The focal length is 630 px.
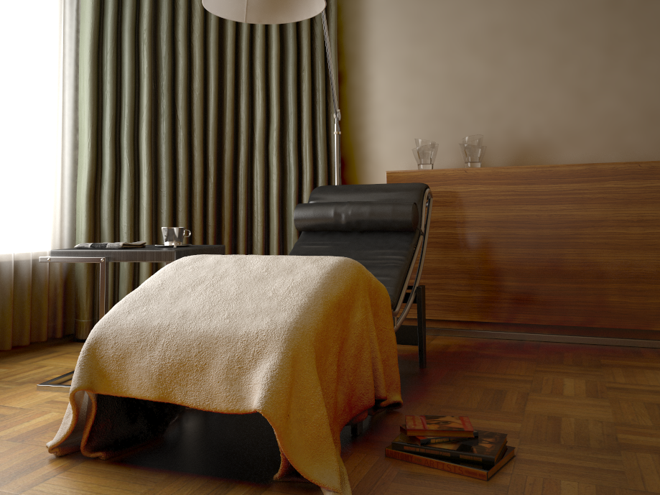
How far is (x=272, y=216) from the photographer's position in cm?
375

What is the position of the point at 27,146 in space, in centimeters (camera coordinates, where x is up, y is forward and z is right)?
(49, 302, -147)

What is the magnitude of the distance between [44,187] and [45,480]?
1.91 metres

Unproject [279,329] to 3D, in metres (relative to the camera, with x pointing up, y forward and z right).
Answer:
(-0.19, 1.54, -0.12)

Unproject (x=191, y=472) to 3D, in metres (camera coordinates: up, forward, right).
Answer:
(-0.55, 1.64, -0.35)

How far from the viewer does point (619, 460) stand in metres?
1.72

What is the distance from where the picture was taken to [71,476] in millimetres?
1610

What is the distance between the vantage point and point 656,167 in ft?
10.1

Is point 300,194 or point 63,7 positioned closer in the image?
point 63,7

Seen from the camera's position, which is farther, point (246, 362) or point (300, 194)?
point (300, 194)

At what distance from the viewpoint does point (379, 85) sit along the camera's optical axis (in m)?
3.99

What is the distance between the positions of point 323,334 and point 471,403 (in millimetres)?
828

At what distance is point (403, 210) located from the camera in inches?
108

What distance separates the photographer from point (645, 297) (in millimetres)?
3130

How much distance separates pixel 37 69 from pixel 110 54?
0.38 metres

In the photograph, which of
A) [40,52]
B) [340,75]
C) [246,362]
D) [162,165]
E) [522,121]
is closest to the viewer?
[246,362]

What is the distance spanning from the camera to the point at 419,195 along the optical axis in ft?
9.52

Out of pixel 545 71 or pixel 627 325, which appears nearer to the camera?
pixel 627 325

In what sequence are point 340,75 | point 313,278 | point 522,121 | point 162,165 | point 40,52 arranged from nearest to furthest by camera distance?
point 313,278, point 40,52, point 162,165, point 522,121, point 340,75

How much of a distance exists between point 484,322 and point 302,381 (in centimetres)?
211

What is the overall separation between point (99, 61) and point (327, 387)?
2.49 metres

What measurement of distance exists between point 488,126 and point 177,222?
1.91 meters

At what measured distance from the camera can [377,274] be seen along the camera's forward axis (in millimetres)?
2596
